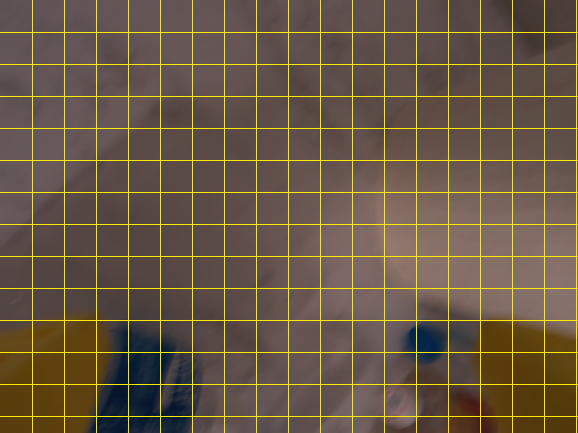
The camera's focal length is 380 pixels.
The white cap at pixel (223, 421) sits 0.220 metres from the camera.
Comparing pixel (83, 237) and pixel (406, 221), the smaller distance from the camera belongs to pixel (83, 237).
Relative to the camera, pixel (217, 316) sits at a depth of 0.266 metres.
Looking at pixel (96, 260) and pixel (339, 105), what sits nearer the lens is pixel (96, 260).
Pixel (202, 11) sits 0.258 metres from the camera.
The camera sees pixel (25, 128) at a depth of 0.201 metres.
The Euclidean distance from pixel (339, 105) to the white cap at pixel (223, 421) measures 0.255 metres.
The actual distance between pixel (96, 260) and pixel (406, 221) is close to 0.233 metres.
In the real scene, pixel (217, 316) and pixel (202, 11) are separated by 0.209 metres, point to point.
